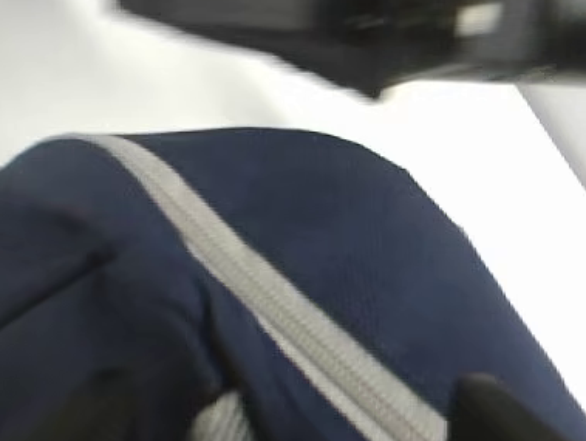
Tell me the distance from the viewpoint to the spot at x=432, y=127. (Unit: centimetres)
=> 63.7 cm
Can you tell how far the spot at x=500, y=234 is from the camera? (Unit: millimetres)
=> 615 mm
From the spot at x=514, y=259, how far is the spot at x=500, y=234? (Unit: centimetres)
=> 2.3 cm
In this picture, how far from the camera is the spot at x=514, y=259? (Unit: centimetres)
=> 60.9 cm
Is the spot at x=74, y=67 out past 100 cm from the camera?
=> No
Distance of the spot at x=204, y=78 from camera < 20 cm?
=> No
